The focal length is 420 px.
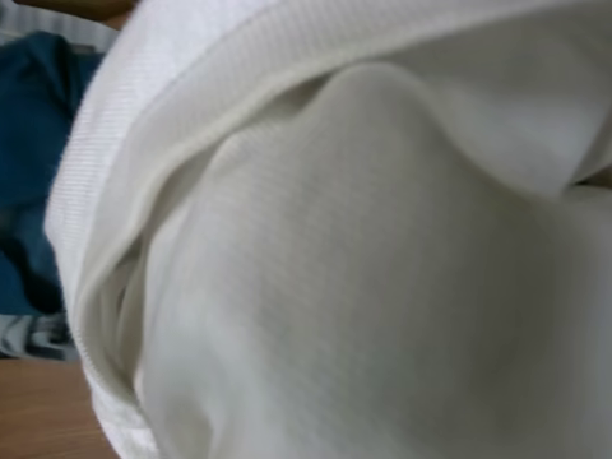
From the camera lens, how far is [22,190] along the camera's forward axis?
27.4 centimetres

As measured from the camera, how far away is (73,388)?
1.186 ft

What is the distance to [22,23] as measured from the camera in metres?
0.34

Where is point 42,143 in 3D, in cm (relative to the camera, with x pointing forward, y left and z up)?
(27.2, 17.8, 5.8)

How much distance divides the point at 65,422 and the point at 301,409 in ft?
1.31

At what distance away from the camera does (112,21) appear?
38.5 cm

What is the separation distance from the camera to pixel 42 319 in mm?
304

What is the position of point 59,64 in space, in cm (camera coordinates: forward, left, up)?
(27.6, 17.0, 11.4)

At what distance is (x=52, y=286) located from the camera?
30.1 centimetres

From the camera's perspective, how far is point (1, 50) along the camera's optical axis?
279mm

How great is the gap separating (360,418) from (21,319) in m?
0.34

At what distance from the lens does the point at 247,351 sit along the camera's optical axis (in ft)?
0.20

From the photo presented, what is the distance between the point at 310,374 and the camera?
2.37 inches

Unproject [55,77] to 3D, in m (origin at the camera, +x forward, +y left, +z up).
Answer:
(0.274, 0.171, 0.104)
